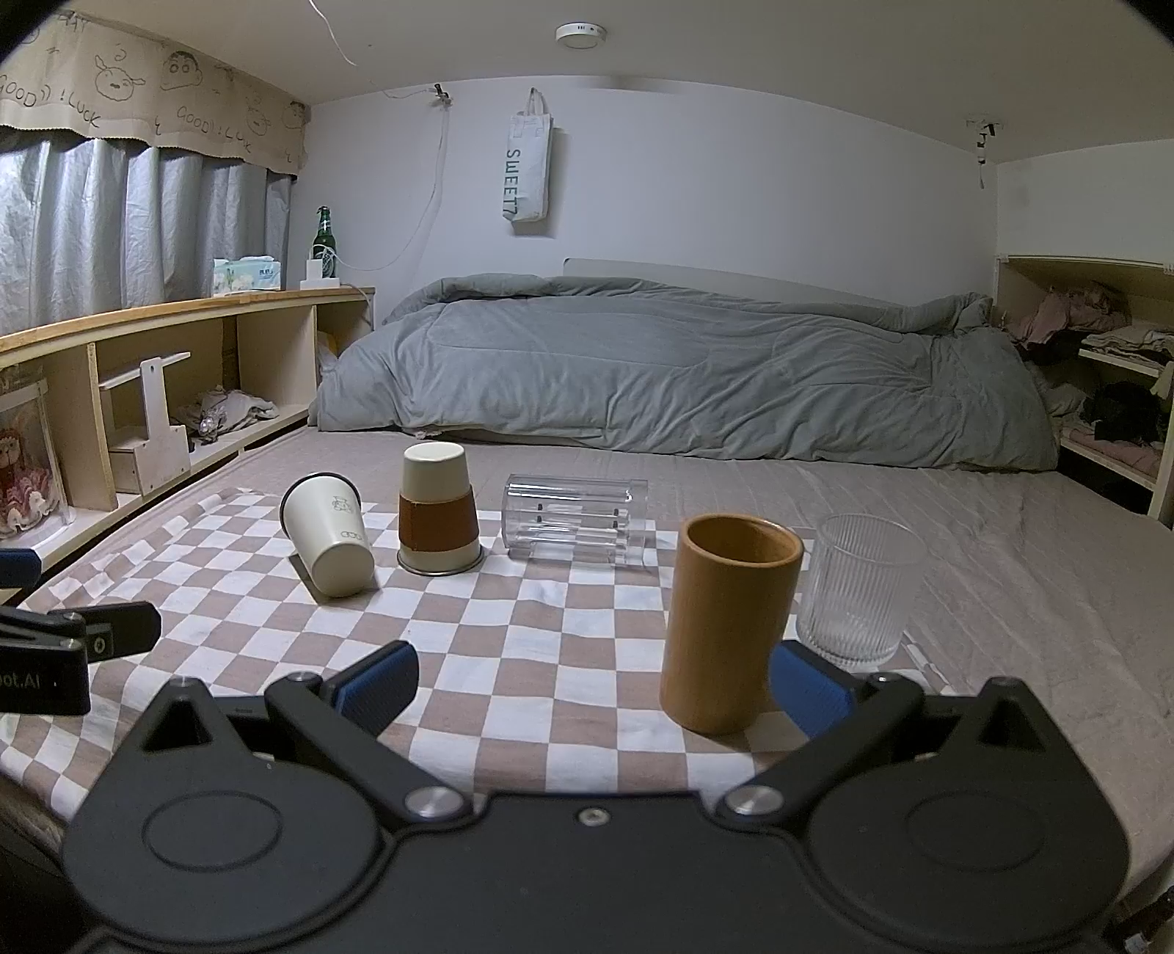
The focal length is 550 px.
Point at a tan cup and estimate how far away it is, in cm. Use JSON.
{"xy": [735, 574], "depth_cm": 26.7}
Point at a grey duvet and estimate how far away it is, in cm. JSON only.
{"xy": [596, 362], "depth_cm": 115.0}
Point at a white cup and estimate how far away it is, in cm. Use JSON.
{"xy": [320, 511], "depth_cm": 42.8}
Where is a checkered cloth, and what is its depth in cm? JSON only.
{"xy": [540, 660], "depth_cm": 36.9}
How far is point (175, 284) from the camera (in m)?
0.921
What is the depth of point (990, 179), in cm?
119.7
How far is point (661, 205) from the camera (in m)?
1.326
